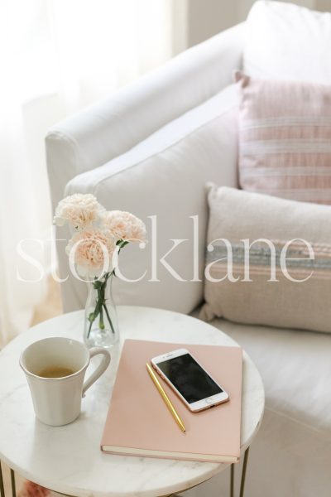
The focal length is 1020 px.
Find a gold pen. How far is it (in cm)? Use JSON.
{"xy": [165, 398], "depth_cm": 147.1}
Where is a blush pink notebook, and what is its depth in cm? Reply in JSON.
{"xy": [154, 417], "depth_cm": 144.2}
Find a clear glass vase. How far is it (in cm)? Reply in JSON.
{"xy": [101, 314], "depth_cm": 154.3}
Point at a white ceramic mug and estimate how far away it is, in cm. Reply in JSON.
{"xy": [64, 388], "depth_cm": 138.8}
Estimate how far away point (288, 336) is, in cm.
178.0
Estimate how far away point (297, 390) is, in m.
1.66
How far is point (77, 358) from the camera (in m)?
1.45
